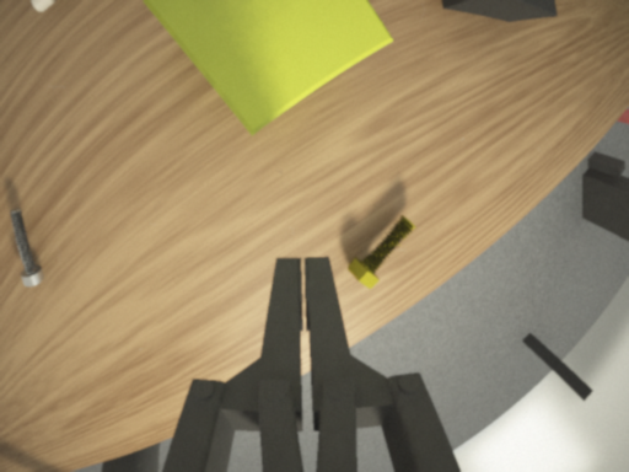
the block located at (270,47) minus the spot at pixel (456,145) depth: -9 centimetres
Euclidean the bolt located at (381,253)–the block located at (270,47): 12 centimetres
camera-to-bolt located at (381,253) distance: 17 centimetres
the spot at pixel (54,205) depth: 12 centimetres
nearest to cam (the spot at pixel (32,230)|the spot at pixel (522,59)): The spot at pixel (32,230)
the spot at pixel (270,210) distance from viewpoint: 15 centimetres
